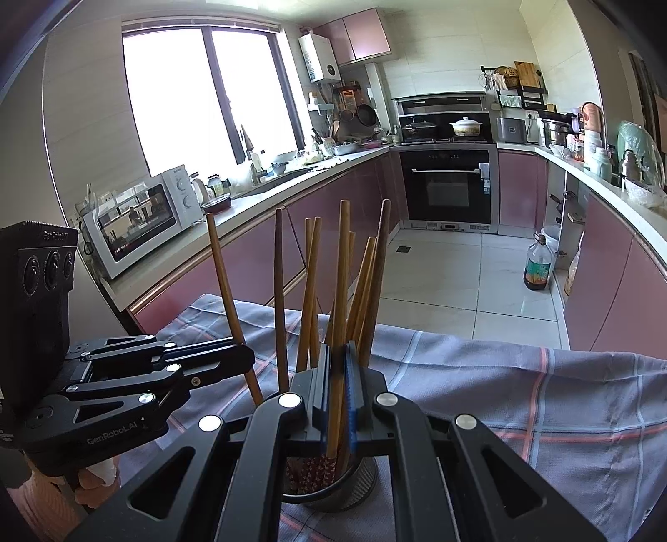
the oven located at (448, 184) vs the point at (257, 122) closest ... the point at (257, 122)
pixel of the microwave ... (141, 217)
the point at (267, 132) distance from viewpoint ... 1673 mm
